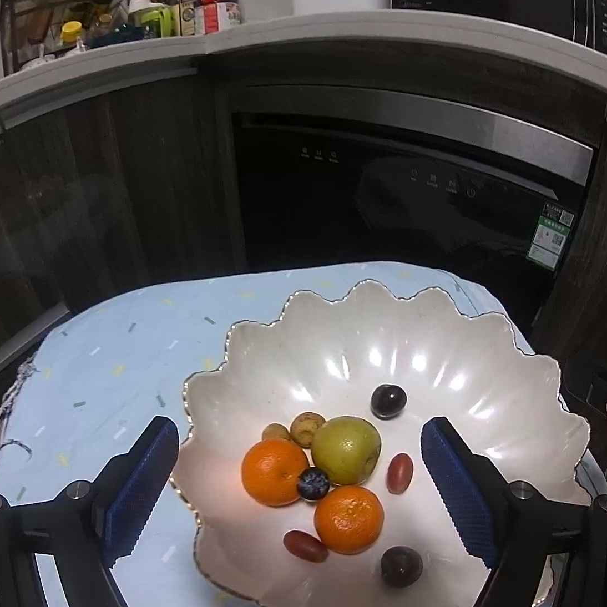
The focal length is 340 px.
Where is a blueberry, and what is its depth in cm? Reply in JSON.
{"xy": [313, 484], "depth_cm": 19.2}
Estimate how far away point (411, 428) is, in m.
0.25
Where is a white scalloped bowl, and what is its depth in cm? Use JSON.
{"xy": [248, 350], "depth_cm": 26.3}
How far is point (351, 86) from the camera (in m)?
0.38
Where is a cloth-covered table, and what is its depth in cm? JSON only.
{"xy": [109, 373], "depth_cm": 30.7}
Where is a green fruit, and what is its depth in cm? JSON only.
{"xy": [345, 449], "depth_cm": 20.0}
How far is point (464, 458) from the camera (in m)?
0.08
